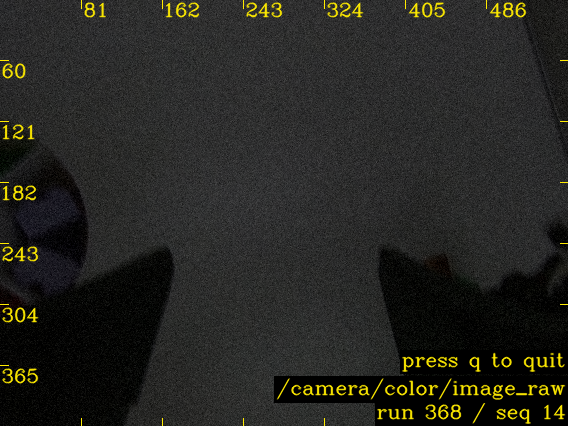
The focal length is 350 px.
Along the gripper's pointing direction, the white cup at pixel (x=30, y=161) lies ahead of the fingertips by 74 mm.
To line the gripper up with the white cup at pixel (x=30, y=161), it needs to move 147 mm to the left.
